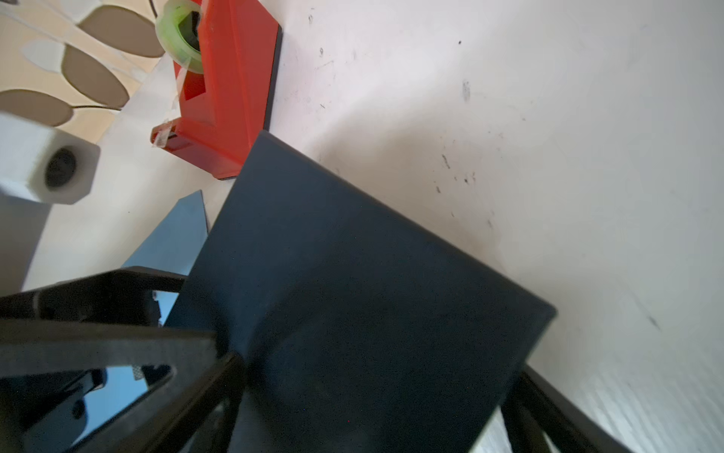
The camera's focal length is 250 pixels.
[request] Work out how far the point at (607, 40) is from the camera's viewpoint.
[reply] 5.1 inches from the camera.
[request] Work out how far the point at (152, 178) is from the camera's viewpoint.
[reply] 13.0 inches from the camera.
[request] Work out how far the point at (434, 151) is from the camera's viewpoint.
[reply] 6.3 inches from the camera.
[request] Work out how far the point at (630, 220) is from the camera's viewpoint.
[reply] 4.4 inches from the camera.
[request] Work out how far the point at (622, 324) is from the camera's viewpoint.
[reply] 4.2 inches from the camera.
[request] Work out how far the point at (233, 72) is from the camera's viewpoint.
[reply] 8.2 inches from the camera.
